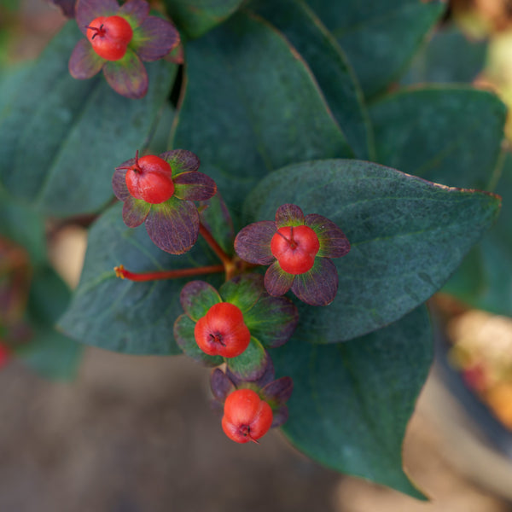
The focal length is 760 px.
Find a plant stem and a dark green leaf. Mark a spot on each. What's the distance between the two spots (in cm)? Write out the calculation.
Plant stem: pixel (166, 273), depth ≈ 15.8 cm
Dark green leaf: pixel (378, 237), depth ≈ 15.0 cm
Difference across the image ≈ 4.3 cm
Depth difference = 15.8 − 15.0 = 0.8 cm
Straight-line distance = √(difference across the image² + depth difference²) = √(4.3² + 0.8²) = 4.4 cm
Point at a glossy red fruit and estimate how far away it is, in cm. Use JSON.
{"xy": [223, 331], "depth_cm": 13.4}
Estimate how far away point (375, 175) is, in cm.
14.3
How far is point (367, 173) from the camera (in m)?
0.144
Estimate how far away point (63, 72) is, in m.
0.188
